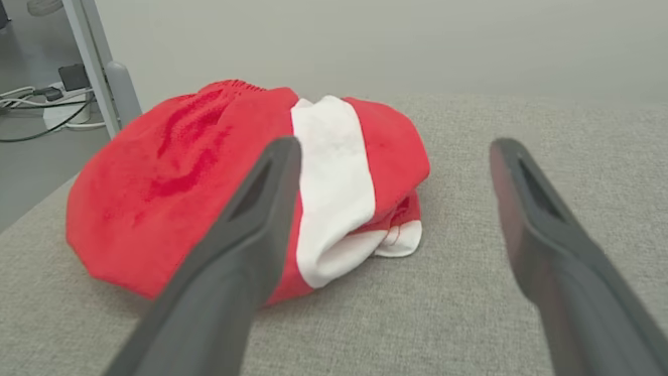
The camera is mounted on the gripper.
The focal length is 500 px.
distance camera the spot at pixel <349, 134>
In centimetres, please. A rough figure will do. 27 cm
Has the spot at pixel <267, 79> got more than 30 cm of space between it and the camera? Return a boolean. true
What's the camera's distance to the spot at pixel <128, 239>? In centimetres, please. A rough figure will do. 25 cm
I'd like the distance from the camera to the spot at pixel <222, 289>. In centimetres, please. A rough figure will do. 8 cm
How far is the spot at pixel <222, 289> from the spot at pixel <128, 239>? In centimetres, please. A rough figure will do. 20 cm
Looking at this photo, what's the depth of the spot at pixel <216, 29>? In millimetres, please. 799 mm
